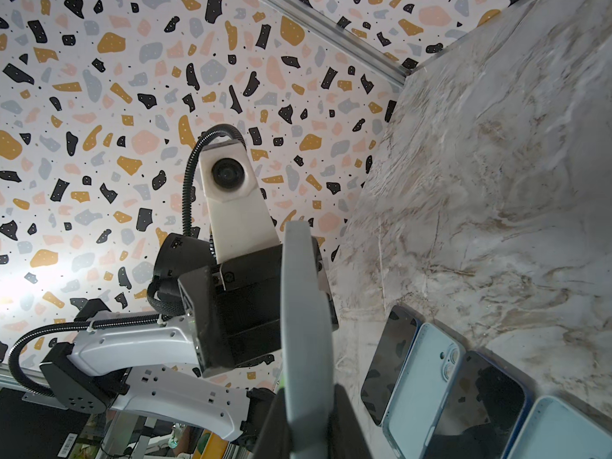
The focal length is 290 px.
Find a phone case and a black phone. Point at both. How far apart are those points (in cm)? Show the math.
Phone case: at (434, 359), depth: about 35.0 cm
Black phone: at (402, 324), depth: about 41.5 cm
Gap in the image plane: about 2.7 cm
Depth gap = 41.5 - 35.0 = 6.5 cm
Distance = sqrt(gap in the image plane^2 + depth gap^2) = sqrt(2.7^2 + 6.5^2) = 7.0 cm
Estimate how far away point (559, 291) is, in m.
0.256
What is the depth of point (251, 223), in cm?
21.0
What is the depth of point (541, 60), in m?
0.362
